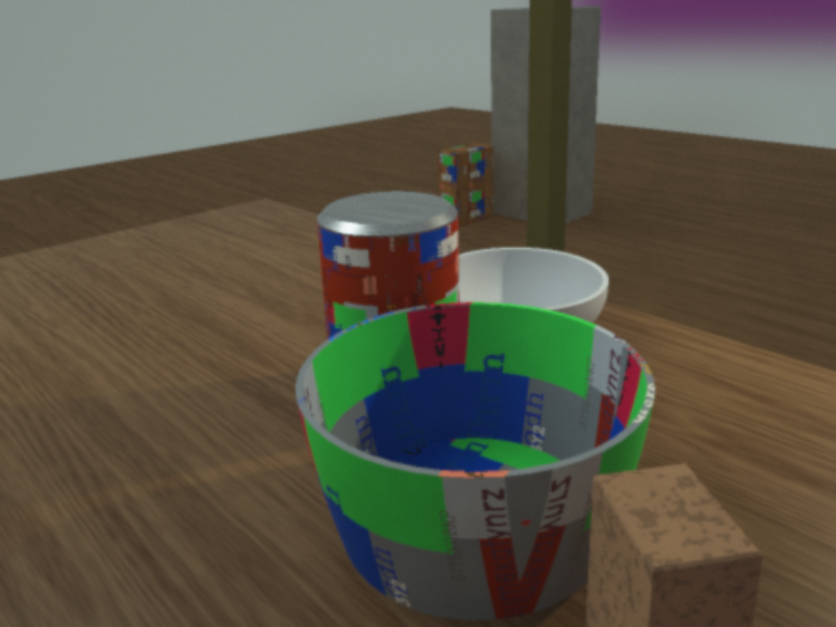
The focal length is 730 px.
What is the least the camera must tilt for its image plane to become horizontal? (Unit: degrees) 66°
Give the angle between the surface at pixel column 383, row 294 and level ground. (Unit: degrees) 90°
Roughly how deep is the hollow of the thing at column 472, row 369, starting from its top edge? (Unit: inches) 2.7 inches
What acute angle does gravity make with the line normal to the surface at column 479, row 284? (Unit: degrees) 59°
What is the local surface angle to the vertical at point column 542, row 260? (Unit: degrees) 8°
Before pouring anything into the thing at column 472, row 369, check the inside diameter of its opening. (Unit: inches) 5.3 inches
